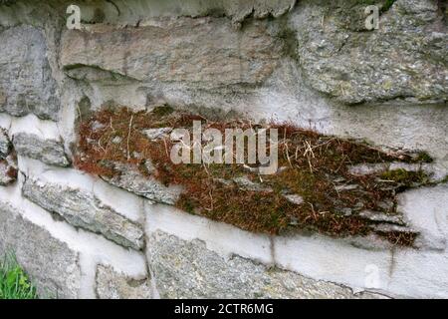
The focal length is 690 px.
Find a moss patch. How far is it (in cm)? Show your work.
Location: (269, 202)
Edge pixels: (78, 143), (424, 181)
Span in pixels = sqrt((424 - 78)^2 + (181 - 143)^2) = 348 px
True span ≈ 57.7 cm
Distance from the camera = focal length * true span / span in pixels = 690 * 57.7 / 348 = 114.4 cm
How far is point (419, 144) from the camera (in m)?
1.047
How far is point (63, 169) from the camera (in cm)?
149.0
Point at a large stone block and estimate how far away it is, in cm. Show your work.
Location: (225, 275)
Edge pixels: (149, 261), (374, 295)
Span in pixels = sqrt((374 - 149)^2 + (295 - 261)^2) = 228 px
True span ≈ 41.6 cm
Distance from the camera = focal length * true span / span in pixels = 690 * 41.6 / 228 = 125.9 cm
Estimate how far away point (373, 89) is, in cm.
105.0
